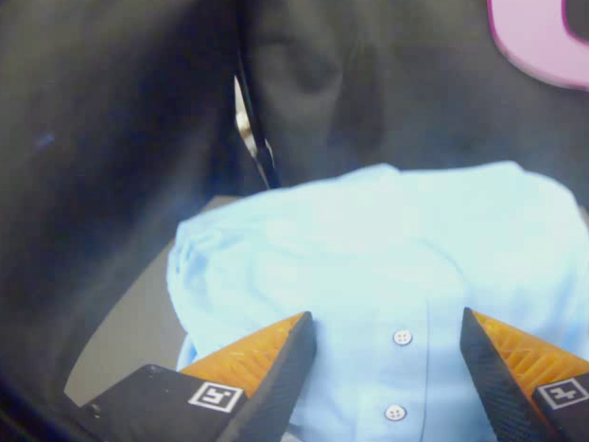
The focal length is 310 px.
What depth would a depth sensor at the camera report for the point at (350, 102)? The range from the camera to the point at (350, 102) is 45.0 centimetres.
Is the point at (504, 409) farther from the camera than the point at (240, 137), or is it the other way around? Of the two, the point at (504, 409) and the point at (240, 137), the farther is the point at (240, 137).
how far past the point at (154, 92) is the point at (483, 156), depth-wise Taking the point at (154, 92) as the reference, the point at (483, 156) is farther away by 7.6 centimetres.
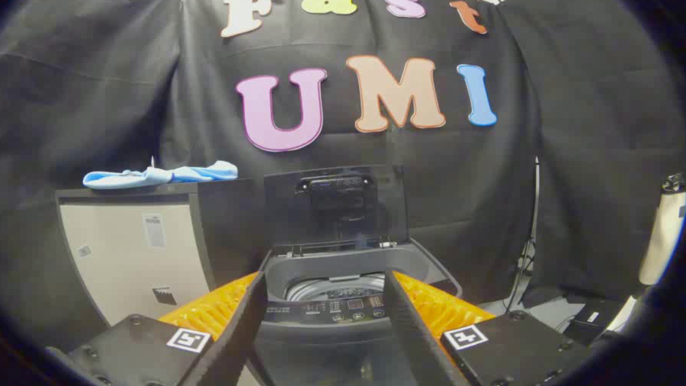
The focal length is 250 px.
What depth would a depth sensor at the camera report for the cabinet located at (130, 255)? The range from the camera to the cabinet located at (130, 255) is 29.1 centimetres.
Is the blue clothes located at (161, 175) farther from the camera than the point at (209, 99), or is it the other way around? Of the two, the blue clothes located at (161, 175) and the point at (209, 99), the farther is the point at (209, 99).
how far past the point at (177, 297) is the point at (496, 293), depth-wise Taking the point at (177, 297) as the reference, the point at (496, 293) is farther away by 69.0 centimetres.
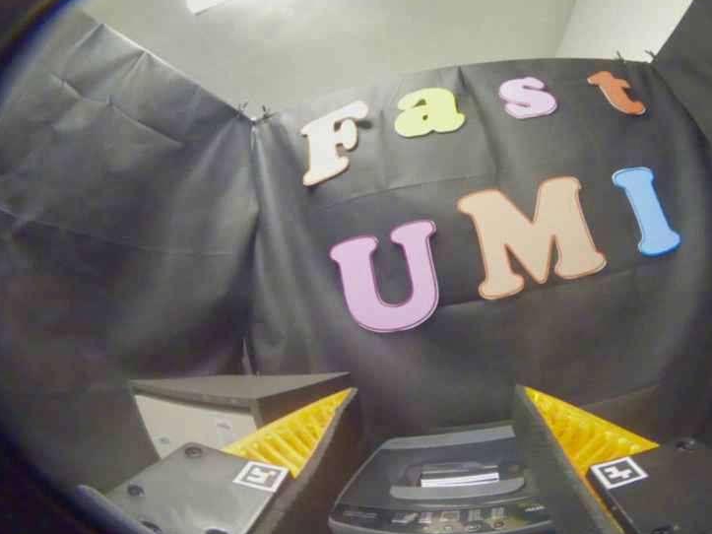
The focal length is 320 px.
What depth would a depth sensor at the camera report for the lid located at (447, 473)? The range from the camera to the lid located at (447, 473) is 39.9 centimetres.
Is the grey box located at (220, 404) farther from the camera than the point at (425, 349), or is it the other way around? Of the two, the grey box located at (220, 404) and the point at (425, 349), the farther is the point at (425, 349).
